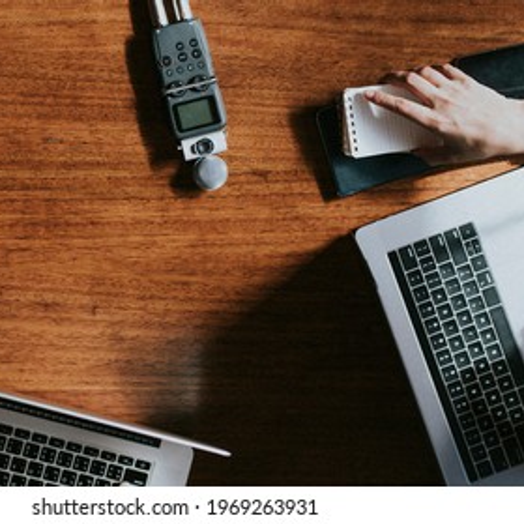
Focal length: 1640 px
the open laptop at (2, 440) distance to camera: 169 cm
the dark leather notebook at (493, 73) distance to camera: 168 cm
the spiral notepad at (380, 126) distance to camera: 166 cm
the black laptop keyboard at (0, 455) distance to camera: 169 cm
